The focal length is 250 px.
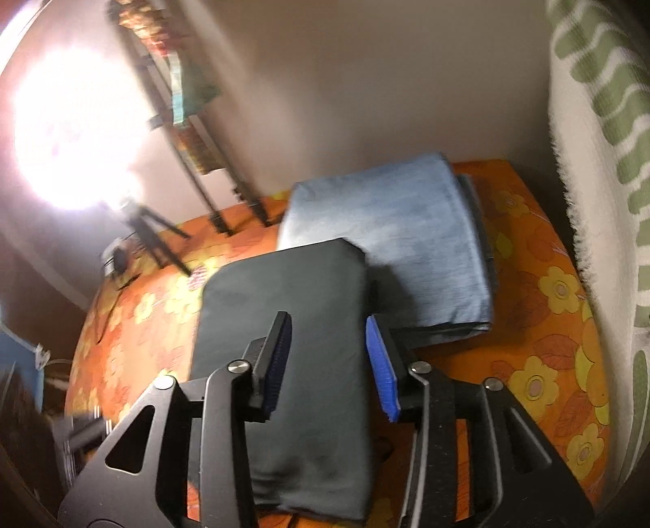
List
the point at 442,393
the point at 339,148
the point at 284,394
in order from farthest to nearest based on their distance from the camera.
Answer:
1. the point at 339,148
2. the point at 284,394
3. the point at 442,393

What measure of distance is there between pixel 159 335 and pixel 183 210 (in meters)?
0.305

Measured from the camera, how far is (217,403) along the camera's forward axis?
0.198 feet

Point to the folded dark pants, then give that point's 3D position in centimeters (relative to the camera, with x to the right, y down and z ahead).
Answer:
(325, 365), at (-0.1, 7.8, 18.5)

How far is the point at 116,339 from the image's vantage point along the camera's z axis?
392 millimetres

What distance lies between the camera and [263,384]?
72 mm

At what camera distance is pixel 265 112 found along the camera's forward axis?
0.345 metres

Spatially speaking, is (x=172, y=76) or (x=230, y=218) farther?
(x=230, y=218)

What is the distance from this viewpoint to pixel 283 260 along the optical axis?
0.825ft

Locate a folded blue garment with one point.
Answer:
(390, 240)

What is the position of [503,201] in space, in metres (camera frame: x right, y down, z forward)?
(0.263, -0.094, 0.296)

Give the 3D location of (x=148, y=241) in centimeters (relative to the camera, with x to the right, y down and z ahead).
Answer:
(-32.1, -4.2, 37.0)

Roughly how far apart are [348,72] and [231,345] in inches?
15.51

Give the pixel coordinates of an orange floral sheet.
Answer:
(540, 358)

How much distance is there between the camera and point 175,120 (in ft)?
0.732

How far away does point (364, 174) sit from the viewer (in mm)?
344

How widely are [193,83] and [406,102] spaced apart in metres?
0.308

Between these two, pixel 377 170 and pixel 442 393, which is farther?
pixel 377 170

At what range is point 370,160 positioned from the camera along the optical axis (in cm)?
40.4

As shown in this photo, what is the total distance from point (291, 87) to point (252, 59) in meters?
0.079
